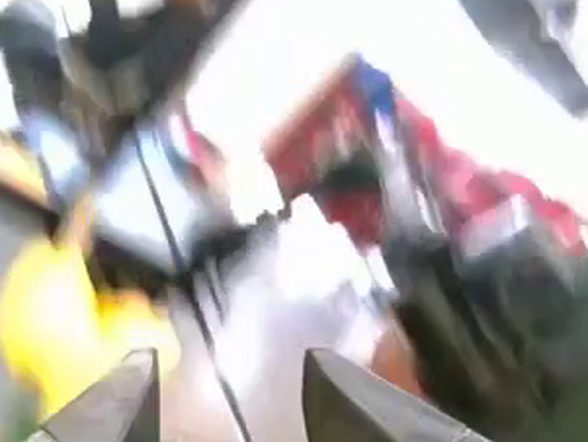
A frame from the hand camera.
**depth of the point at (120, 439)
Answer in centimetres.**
6.8 centimeters

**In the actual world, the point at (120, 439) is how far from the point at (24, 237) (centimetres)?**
80.5 centimeters

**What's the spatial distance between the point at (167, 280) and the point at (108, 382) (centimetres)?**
93.8 centimeters

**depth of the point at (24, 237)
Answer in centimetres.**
79.7 centimeters

